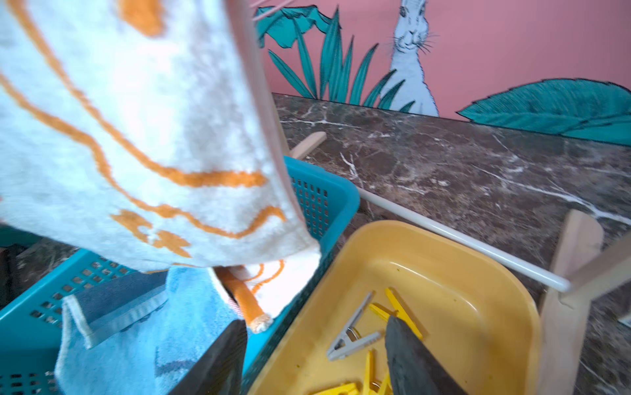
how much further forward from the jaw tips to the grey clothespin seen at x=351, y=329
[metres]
0.097
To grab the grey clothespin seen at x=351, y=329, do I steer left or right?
right
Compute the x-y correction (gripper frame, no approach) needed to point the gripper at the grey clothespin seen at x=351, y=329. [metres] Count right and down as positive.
[0.041, 0.135]
